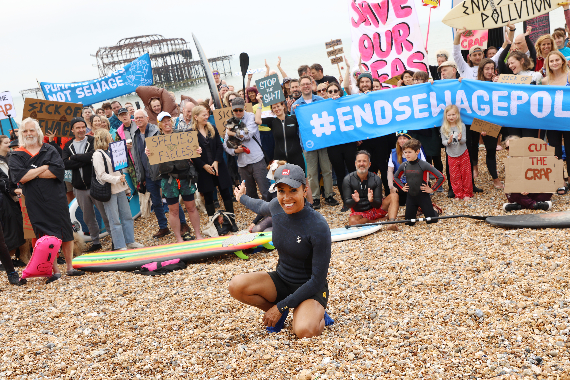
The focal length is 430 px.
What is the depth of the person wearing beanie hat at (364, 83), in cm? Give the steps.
Opposite edges: (365, 71), (365, 92)
Physical size ≈ 36.5 cm
Size in the image = 92 - 71 = 21 px
Distance = focal length × physical size / size in the image = 430 × 36.5 / 21 = 747.4 cm
